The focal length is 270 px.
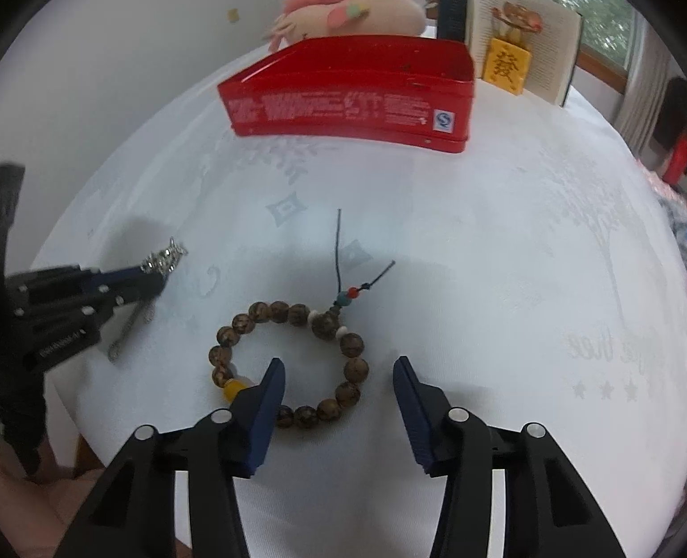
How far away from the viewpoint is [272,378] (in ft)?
0.327

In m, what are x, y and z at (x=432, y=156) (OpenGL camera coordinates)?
(0.074, 0.102, -0.204)

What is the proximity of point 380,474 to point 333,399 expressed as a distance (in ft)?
0.139

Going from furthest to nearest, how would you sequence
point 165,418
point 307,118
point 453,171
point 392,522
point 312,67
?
point 312,67, point 307,118, point 453,171, point 165,418, point 392,522

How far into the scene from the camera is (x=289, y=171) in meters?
0.211

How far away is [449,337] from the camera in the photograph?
128mm

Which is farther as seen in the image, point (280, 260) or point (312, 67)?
point (312, 67)

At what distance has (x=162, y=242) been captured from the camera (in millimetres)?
191

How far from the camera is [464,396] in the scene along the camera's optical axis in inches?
4.41

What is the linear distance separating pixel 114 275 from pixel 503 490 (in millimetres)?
251

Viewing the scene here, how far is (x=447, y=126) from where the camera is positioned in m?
0.186

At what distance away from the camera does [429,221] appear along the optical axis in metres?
0.168

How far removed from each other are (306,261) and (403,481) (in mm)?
130

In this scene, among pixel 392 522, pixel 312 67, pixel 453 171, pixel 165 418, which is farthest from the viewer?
pixel 312 67

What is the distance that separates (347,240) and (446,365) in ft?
0.302

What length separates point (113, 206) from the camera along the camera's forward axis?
25.1 cm

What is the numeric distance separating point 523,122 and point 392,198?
240 millimetres

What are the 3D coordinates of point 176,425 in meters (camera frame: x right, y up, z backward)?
(-0.094, -0.081, -0.117)

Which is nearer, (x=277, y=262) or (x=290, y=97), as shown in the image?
(x=277, y=262)

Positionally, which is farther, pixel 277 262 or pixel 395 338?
pixel 277 262

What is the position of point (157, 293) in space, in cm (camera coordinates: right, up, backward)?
(-12.9, -0.8, -15.9)

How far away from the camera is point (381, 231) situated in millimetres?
167

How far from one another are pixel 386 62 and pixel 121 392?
0.500 metres
